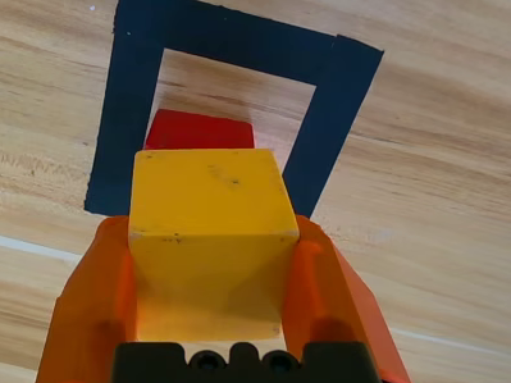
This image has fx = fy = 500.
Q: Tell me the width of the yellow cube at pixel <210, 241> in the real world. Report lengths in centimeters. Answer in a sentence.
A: The physical width of the yellow cube at pixel <210, 241> comes out to 3.9cm.
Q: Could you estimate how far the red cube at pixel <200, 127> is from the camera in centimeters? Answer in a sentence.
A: The image puts the red cube at pixel <200, 127> at a depth of 19.9cm.
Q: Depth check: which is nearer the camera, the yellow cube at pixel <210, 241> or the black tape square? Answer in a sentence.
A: The yellow cube at pixel <210, 241> and the black tape square differ in depth, and the closer of them is the yellow cube.
